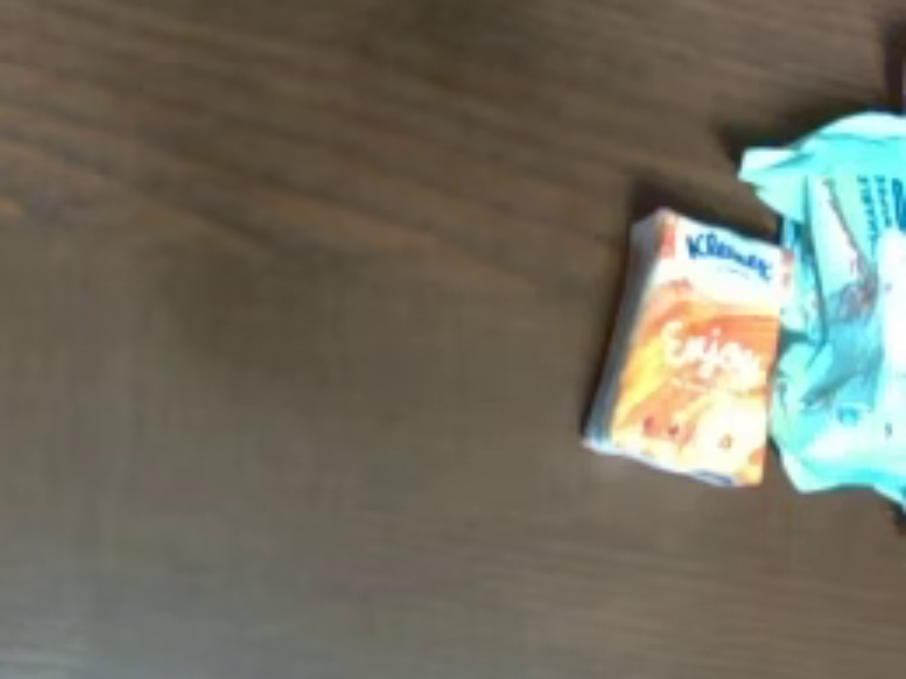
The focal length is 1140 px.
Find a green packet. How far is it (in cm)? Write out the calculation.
Location: (862, 187)
Edge pixels: (808, 491), (862, 117)
Size in the image = sqrt((862 - 808)^2 + (491 - 117)^2) = 378 px
True size ≈ 11.5 cm
Depth = focal length * true size / size in the image = 1140 * 11.5 / 378 = 34.7 cm
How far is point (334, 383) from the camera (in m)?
0.352
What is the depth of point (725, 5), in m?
0.377
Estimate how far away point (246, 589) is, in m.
0.345
